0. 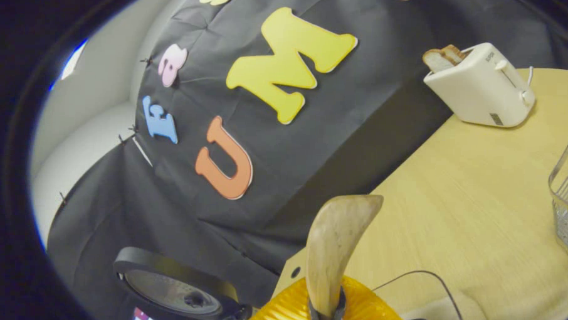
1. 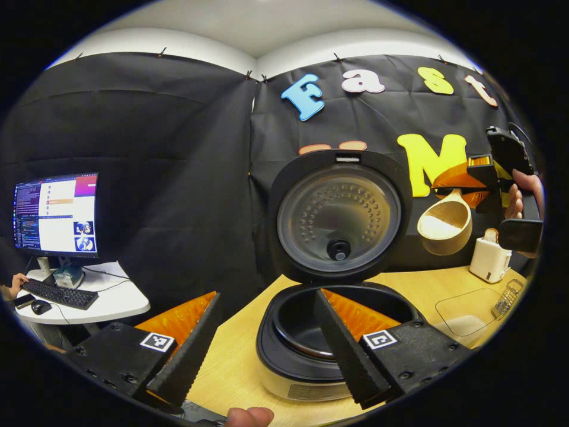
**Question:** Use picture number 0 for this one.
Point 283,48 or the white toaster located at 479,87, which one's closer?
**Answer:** white toaster located at 479,87

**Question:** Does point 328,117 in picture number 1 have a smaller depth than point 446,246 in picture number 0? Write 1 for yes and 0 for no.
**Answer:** 0

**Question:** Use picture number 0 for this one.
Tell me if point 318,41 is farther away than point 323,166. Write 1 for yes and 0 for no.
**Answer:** 0

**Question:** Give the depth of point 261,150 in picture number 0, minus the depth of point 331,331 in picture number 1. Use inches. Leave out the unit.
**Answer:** 24.8

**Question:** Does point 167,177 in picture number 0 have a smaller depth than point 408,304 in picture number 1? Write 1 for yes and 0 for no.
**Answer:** 0

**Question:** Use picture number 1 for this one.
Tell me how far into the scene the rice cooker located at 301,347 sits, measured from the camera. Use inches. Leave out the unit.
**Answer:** 5.4

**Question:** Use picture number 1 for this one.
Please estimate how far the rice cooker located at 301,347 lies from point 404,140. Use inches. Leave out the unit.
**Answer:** 31.6

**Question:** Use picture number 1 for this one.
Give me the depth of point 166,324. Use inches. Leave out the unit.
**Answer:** 2.9

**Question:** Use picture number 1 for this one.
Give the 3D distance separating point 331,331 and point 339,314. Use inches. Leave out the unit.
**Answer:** 0.6

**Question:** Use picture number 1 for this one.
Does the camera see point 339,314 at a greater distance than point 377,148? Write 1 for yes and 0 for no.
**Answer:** 0

